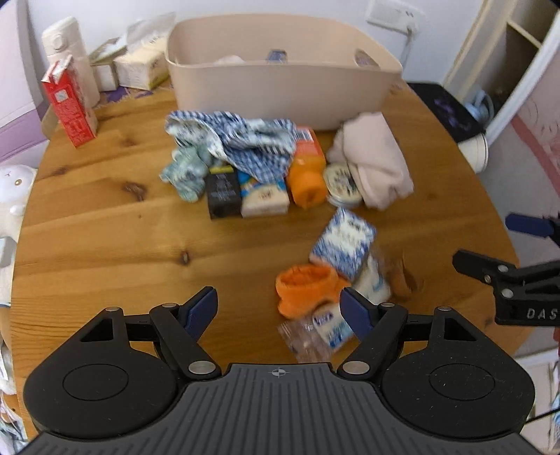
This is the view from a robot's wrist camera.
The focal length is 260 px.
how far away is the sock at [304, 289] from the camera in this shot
9.1 in

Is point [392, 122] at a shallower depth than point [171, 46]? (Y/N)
N

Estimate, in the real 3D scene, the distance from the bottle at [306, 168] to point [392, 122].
9.9 in

